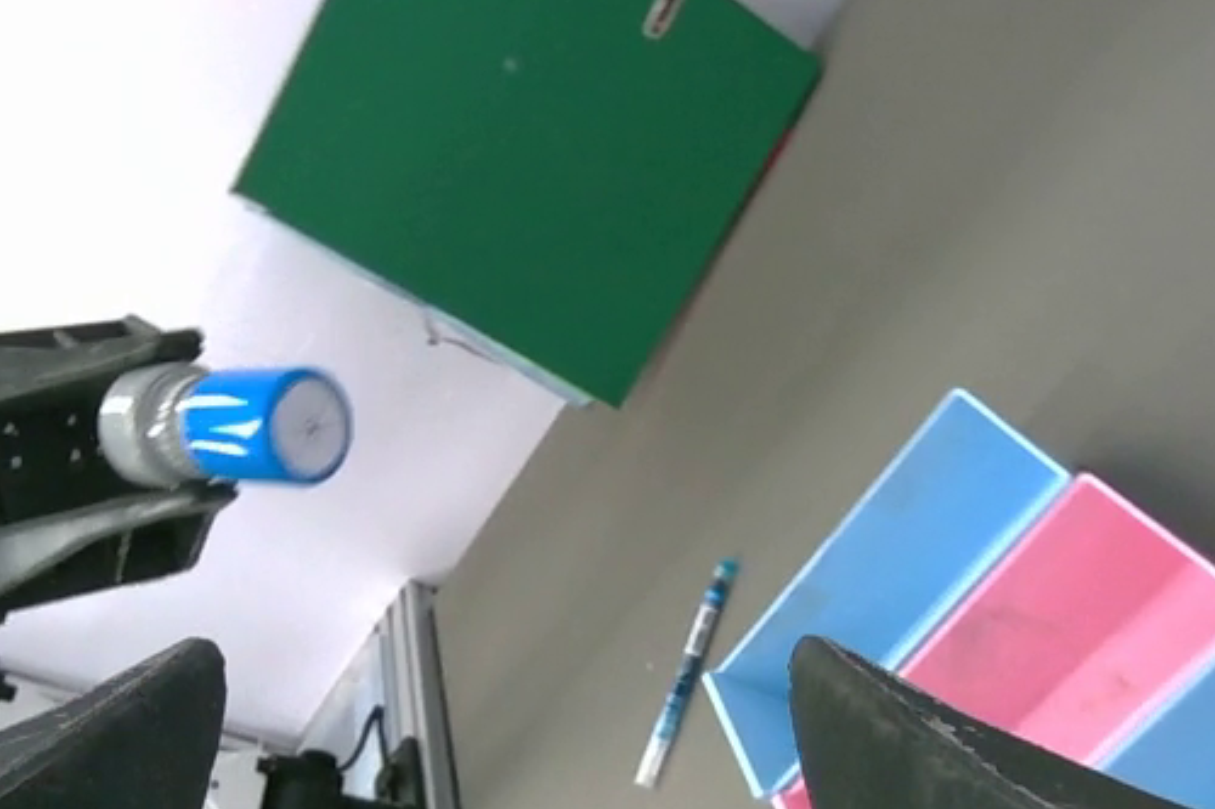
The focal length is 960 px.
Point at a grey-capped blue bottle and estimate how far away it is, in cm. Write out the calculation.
Position in the image: (176, 421)
Endpoints: (224, 372), (224, 477)
Span in pixels = 477 − 372 = 105 px
Actual span ≈ 2.4 cm
Depth = focal length × actual span / span in pixels = 960 × 2.4 / 105 = 21.9 cm
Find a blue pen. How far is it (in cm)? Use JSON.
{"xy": [667, 725], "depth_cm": 55.9}
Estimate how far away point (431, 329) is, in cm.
86.6
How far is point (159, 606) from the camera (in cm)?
100.0
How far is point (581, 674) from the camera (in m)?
0.670
